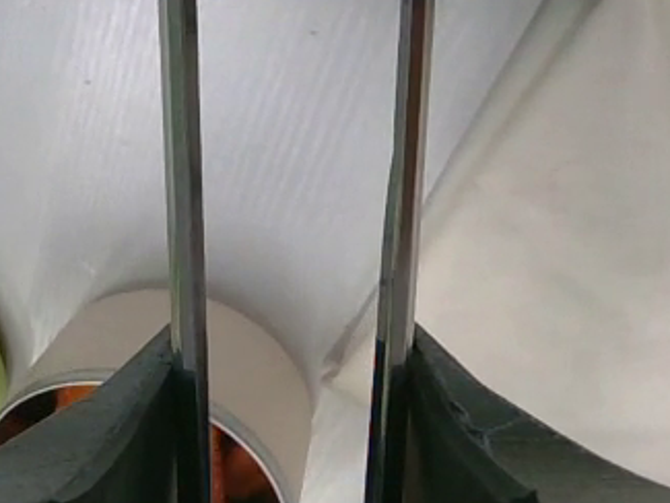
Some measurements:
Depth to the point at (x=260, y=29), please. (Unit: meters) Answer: 0.261
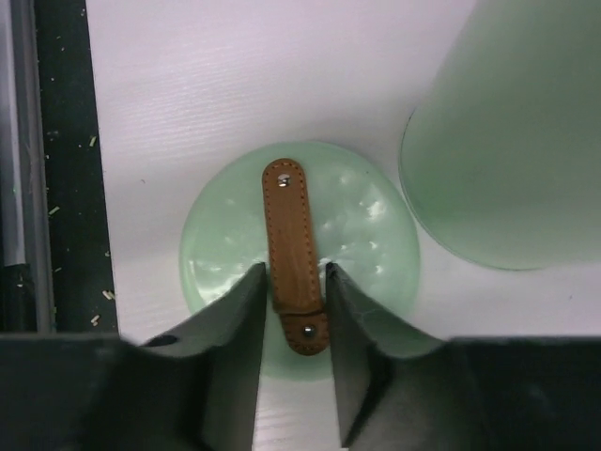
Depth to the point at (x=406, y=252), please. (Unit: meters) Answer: 0.156
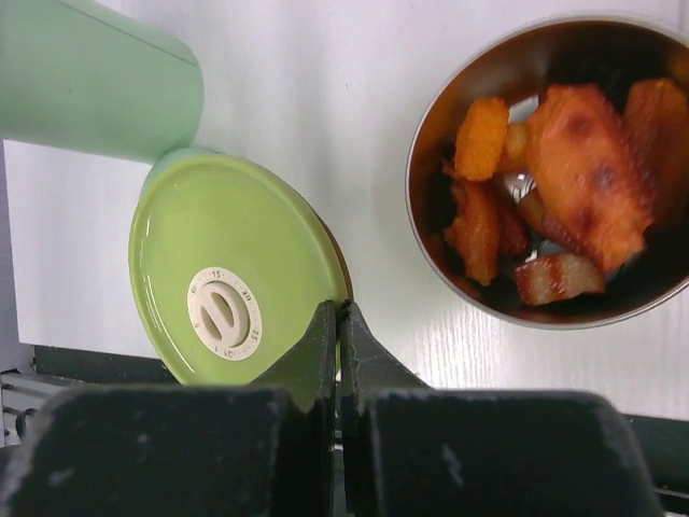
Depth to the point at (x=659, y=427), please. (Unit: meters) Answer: 0.198
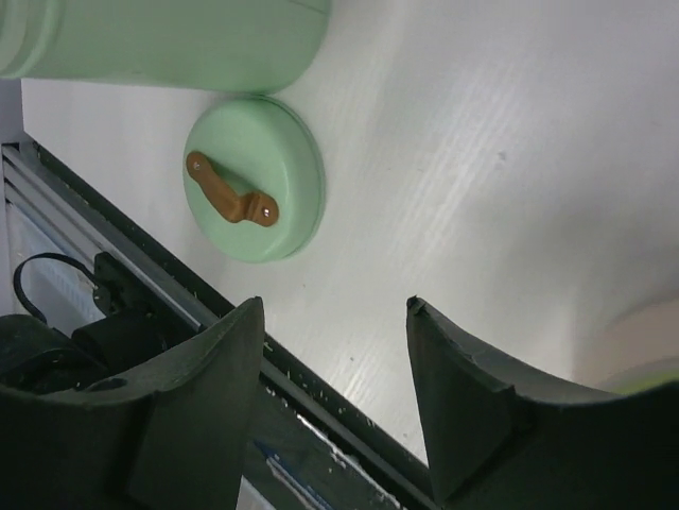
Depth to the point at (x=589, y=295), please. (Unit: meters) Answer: 0.188
